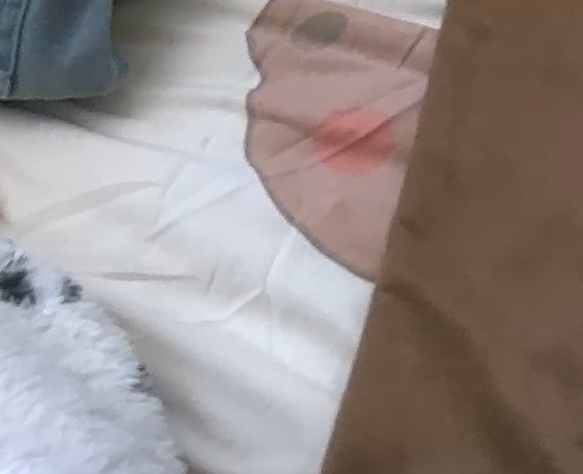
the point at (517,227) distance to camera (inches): 10.7
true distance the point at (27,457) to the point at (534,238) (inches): 9.5
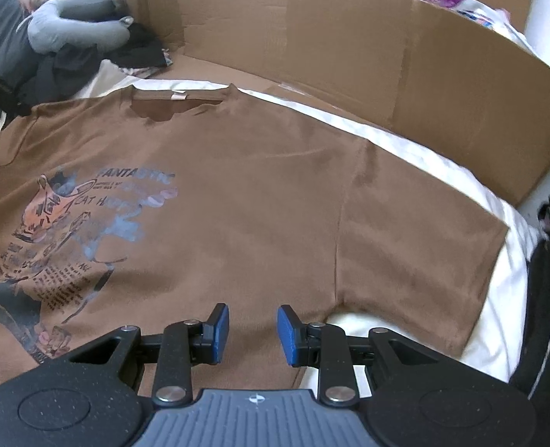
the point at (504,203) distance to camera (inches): 11.6
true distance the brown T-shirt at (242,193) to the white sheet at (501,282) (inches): 11.6
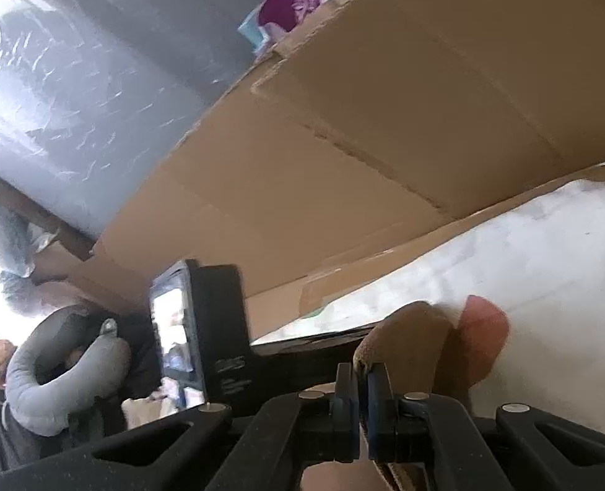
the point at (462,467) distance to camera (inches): 2.5
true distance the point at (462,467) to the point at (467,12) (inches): 8.8
